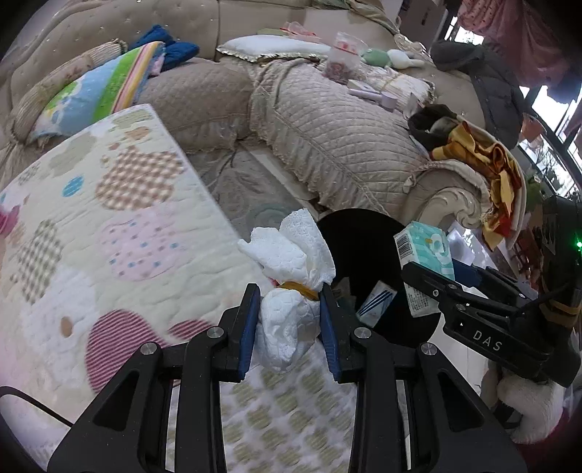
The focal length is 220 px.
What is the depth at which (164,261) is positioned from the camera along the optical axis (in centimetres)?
18.6

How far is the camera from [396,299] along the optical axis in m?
0.323

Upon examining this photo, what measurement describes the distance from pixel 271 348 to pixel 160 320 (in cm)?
12.3

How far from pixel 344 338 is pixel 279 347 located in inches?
1.21

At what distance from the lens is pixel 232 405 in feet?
0.434

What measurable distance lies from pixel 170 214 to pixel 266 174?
0.827m

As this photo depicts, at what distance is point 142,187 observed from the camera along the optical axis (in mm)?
226

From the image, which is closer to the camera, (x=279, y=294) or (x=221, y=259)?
(x=279, y=294)

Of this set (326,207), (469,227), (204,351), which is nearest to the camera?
(204,351)

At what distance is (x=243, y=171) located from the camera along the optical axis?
0.981 meters

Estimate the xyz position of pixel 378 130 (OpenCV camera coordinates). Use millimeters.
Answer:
(290, -345, 620)

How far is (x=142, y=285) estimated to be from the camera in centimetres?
16.9

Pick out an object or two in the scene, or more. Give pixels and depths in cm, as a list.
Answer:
- patchwork quilt (108, 226): 19.0 cm
- beige sofa (345, 138): 65.9 cm
- tissue pack (424, 254): 15.9 cm
- round black trash bin (367, 239): 32.6 cm

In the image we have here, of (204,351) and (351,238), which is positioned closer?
(204,351)

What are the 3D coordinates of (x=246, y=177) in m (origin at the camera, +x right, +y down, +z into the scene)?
(-0.188, -0.272, 0.966)

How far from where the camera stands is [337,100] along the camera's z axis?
692 mm

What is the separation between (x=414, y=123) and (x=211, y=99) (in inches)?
32.77

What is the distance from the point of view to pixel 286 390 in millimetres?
146
